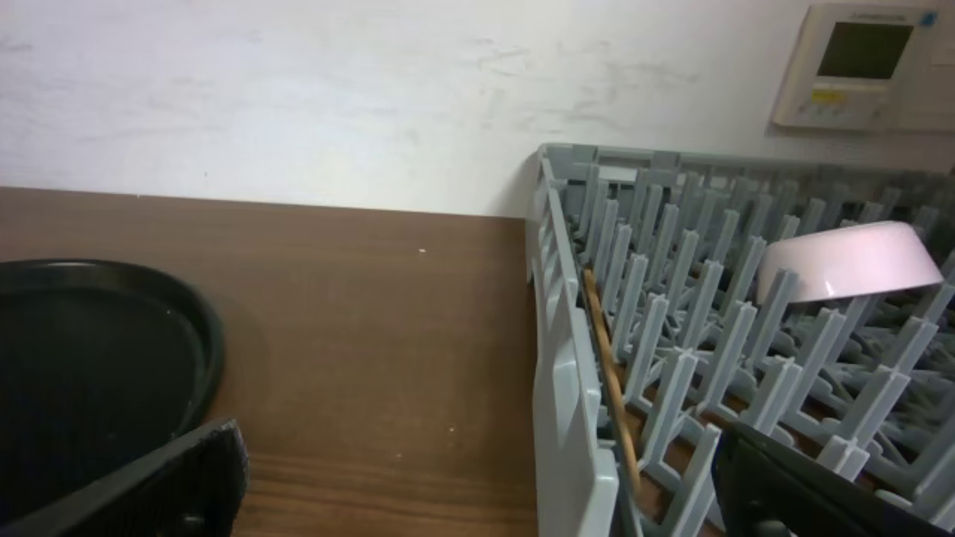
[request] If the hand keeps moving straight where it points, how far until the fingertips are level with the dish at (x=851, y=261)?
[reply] That'd be 236 mm.
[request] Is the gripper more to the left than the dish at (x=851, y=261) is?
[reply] Yes
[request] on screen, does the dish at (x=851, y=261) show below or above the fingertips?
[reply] The dish at (x=851, y=261) appears above the fingertips in the photo.
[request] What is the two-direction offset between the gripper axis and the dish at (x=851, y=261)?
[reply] It's 262 mm right and 64 mm down in the gripper's frame.
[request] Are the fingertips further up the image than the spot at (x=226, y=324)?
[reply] No.
